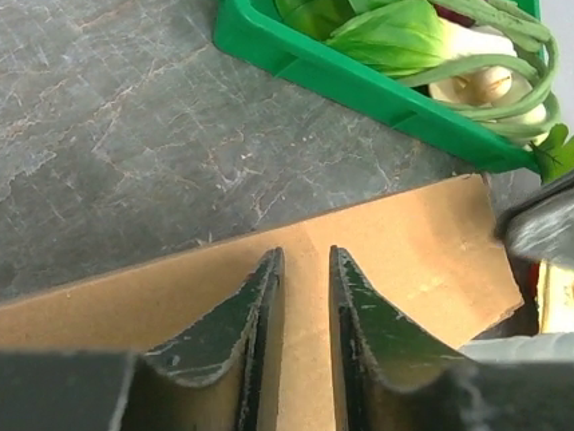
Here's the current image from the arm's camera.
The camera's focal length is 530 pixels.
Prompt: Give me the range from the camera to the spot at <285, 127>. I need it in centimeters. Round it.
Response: 41 cm

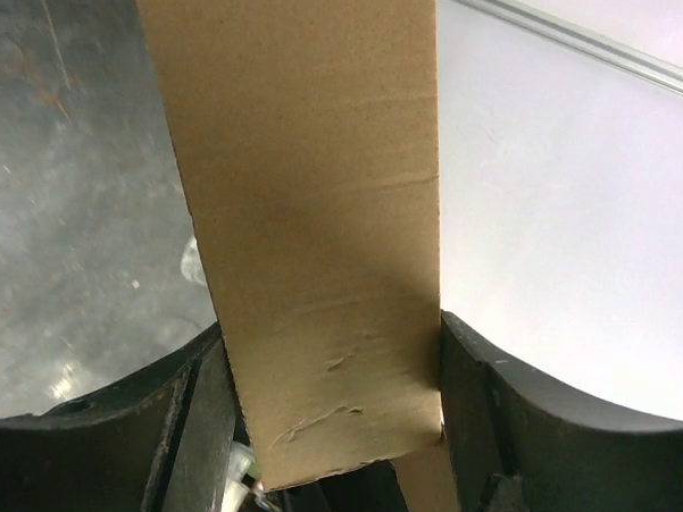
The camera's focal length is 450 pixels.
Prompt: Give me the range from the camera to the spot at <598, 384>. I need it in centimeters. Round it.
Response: 85 cm

